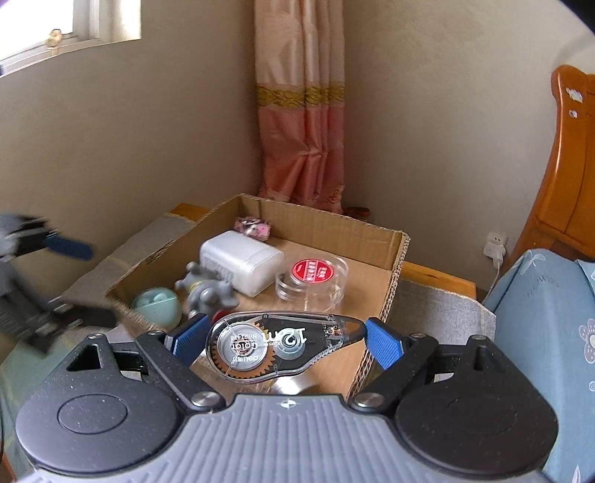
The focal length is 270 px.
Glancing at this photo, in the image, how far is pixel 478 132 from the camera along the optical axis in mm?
687

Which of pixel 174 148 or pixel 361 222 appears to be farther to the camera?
pixel 174 148

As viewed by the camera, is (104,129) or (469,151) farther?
(469,151)

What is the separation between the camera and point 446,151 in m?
0.786

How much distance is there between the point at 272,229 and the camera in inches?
16.24

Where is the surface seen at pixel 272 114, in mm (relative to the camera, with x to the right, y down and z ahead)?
(-43, -377, 673)

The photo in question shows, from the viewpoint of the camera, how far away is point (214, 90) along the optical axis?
57.0cm

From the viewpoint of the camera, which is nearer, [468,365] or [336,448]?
[336,448]

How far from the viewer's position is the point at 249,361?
0.119 m

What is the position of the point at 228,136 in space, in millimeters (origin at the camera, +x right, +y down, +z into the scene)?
(-160, -318, 683)

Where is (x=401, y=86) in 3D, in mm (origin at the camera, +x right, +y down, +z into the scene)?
(375, -559, 737)

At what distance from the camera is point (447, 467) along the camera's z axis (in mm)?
31

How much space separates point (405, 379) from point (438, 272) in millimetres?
365

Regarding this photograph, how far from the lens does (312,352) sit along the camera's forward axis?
12.4 cm

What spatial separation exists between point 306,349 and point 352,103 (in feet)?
3.135

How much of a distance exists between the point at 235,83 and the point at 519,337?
3.286 ft

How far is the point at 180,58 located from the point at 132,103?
0.152 m

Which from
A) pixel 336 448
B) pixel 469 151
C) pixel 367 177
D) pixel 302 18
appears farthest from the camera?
pixel 367 177

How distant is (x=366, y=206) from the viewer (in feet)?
3.489

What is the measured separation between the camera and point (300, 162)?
0.736m

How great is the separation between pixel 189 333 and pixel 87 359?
46mm

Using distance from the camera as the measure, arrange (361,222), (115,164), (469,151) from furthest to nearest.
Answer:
(469,151)
(115,164)
(361,222)

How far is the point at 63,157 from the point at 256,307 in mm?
398
